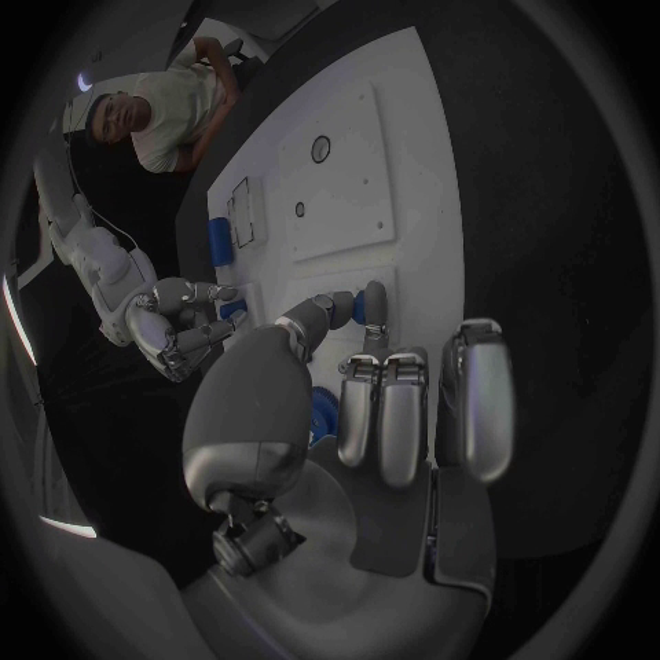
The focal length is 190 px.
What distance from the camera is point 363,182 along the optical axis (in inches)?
4.91

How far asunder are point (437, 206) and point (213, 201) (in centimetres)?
35.2

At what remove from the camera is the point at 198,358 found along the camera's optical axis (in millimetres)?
201

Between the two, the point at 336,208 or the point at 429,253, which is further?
the point at 336,208

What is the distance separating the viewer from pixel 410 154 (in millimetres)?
106

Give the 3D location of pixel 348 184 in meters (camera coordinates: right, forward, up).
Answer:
(0.012, 0.131, 0.093)

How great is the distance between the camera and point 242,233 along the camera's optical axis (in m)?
0.204

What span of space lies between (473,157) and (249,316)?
10.95 inches

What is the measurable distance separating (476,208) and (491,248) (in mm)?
24

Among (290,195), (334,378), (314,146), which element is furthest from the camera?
(334,378)

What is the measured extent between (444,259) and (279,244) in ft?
0.544

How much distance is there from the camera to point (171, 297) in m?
0.177

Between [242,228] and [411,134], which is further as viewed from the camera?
[242,228]

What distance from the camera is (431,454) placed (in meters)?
0.144

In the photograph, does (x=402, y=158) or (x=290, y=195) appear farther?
(x=290, y=195)

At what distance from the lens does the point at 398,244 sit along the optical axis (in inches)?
5.15

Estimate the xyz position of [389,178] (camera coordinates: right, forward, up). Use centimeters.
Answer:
(4.2, 11.7, 9.1)

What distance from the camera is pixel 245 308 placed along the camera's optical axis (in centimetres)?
24.2

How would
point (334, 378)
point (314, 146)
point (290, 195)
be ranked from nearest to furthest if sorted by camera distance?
point (314, 146), point (290, 195), point (334, 378)

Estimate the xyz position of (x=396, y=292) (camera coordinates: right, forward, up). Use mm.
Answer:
(48, 136, 24)

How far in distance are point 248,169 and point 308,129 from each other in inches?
4.55

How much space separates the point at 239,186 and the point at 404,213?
19.5 centimetres

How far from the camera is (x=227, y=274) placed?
0.280 m
